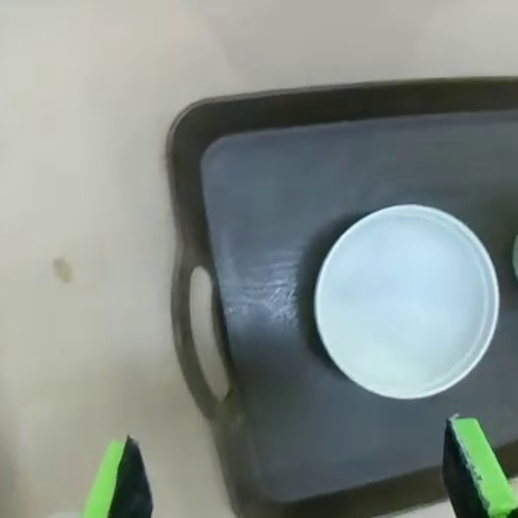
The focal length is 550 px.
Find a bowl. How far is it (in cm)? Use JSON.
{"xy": [409, 300], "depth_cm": 33.5}
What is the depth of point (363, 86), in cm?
34.7
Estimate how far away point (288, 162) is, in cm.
36.0
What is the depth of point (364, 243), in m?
0.32
